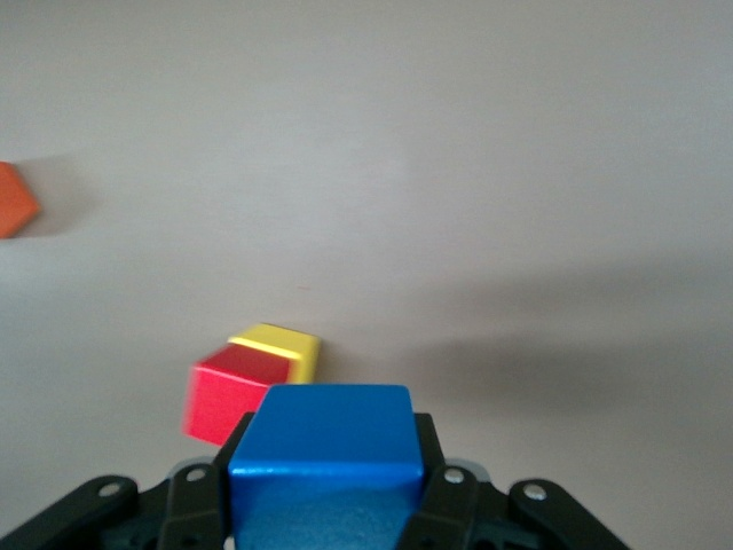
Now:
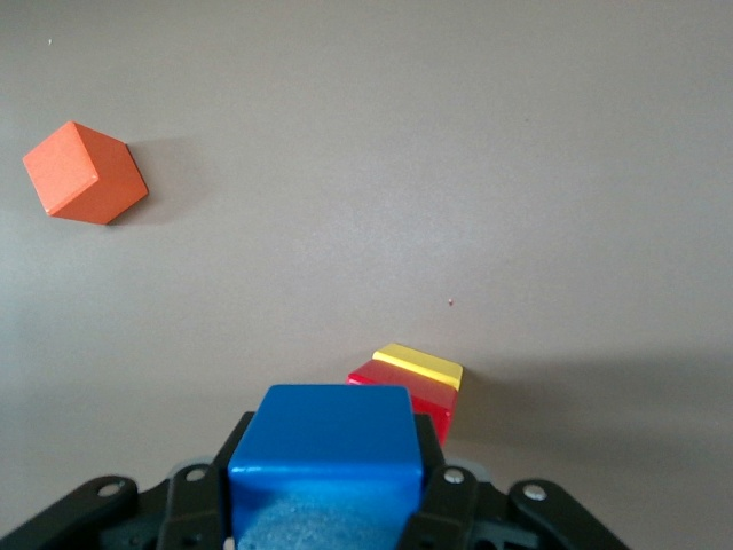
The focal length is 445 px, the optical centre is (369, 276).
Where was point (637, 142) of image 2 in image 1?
[439, 147]
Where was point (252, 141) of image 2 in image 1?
[126, 157]
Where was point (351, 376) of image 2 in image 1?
[202, 363]
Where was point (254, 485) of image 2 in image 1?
moved
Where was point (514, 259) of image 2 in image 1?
[351, 249]
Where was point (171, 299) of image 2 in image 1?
[75, 300]
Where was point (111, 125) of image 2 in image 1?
out of view
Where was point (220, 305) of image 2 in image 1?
[118, 302]
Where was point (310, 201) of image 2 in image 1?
[183, 208]
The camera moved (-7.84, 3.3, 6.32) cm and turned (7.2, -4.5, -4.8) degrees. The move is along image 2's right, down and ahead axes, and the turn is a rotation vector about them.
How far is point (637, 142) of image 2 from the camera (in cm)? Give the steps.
Match in image 1: (439, 147)
Lens distortion: small
With the camera's turn undone = (439, 147) rotated by (-7.2, 4.5, 4.8) degrees = (481, 212)
Parallax in x = 481 - 637 = -156 px
Pixels from centre = 481 - 369 = 112 px
Depth = (focal length * move right - pixels from centre * move ahead) / parallax = (445 * (-7.84) - 112 * 6.32) / (-156) = (-3488.8 - 707.84) / (-156) = -4196.64 / (-156) = 26.9 cm
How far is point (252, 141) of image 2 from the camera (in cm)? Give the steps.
Match in image 1: (126, 157)
Lens distortion: small
With the camera's turn undone = (126, 157) rotated by (-7.2, 4.5, 4.8) degrees = (183, 201)
Parallax in x = 183 - 252 = -69 px
Pixels from centre = 183 - 369 = -186 px
Depth = (focal length * move right - pixels from centre * move ahead) / parallax = (445 * (-7.84) - (-186) * 6.32) / (-69) = (-3488.8 - (-1175.52)) / (-69) = -2313.28 / (-69) = 33.5 cm
